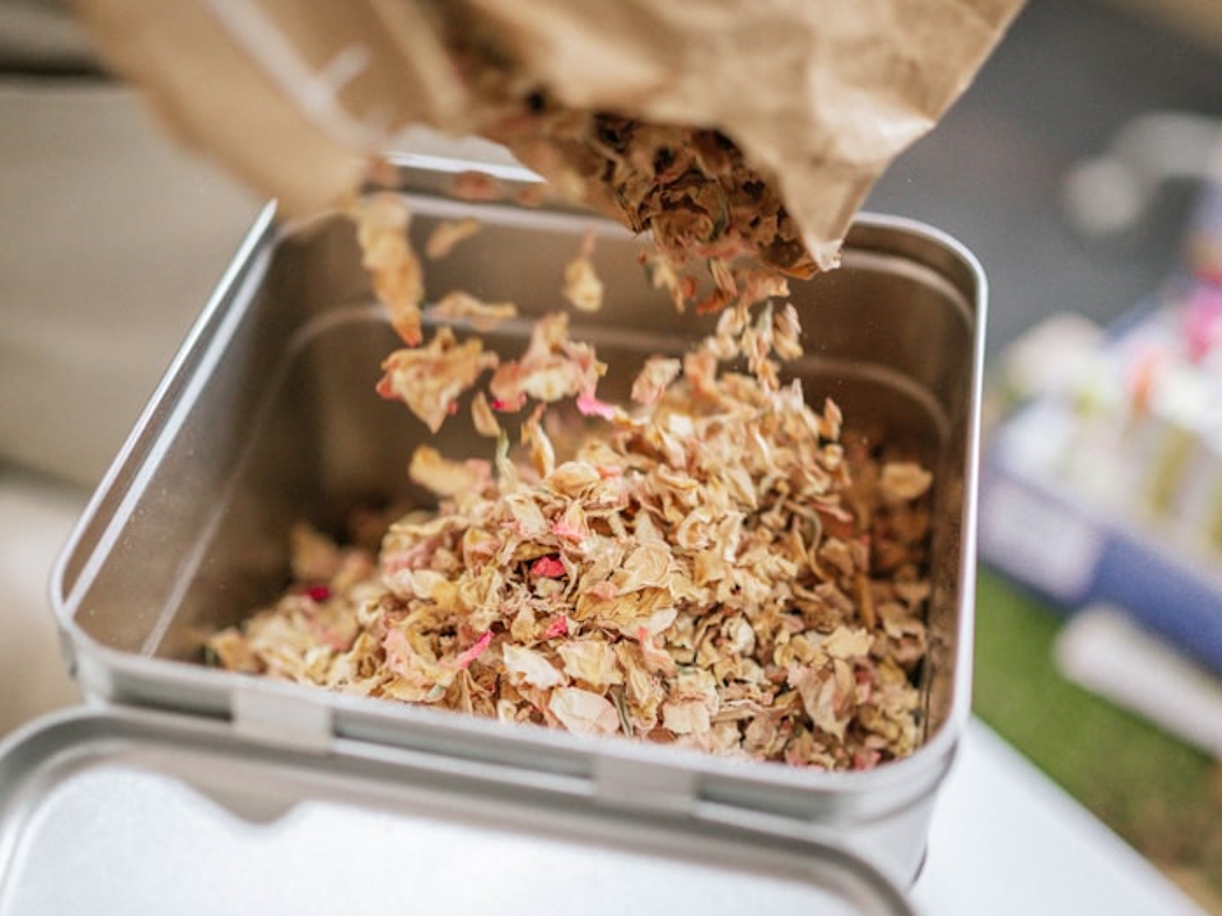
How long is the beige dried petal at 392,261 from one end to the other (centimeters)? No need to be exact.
2 cm
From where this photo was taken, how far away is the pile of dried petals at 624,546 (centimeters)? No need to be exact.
23 cm
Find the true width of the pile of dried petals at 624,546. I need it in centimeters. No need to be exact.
9 cm
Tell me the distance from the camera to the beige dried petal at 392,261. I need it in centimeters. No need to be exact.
23 cm
